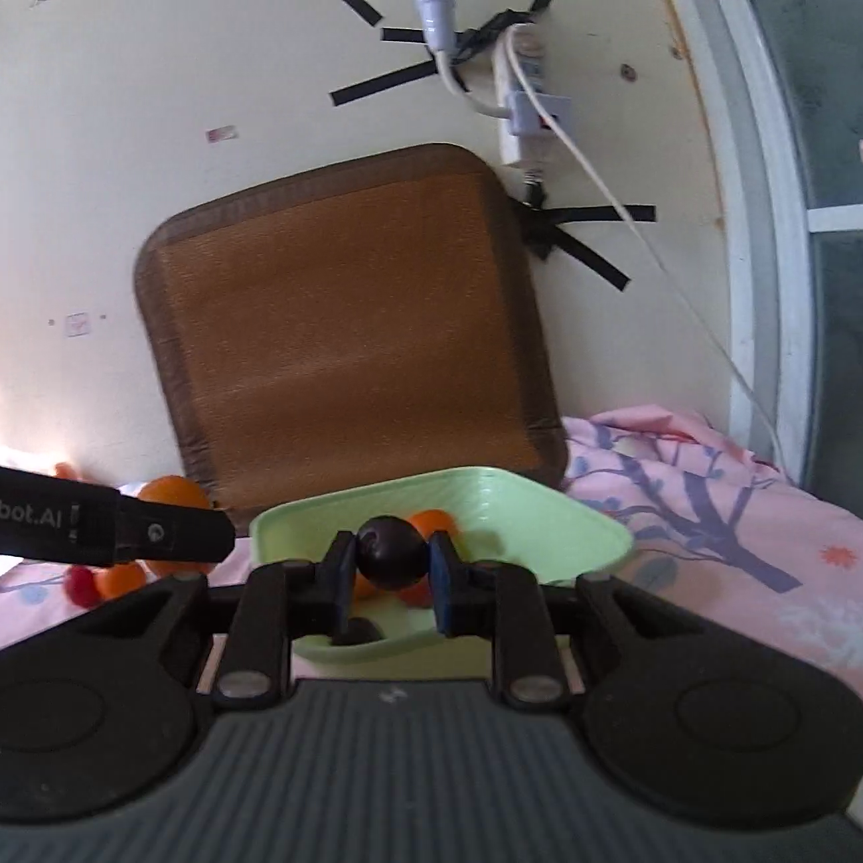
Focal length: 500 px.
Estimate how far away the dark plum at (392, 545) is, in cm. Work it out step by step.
Physical size: about 2.1 cm
Opposite edges: (392, 516), (392, 590)
Apparent size = 590 - 516 = 74 px
Depth = focal length * physical size / apparent size = 500 * 2.1 / 74 = 14.2 cm
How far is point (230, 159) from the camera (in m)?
0.431
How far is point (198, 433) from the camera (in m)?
0.484
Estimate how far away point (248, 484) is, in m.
0.484
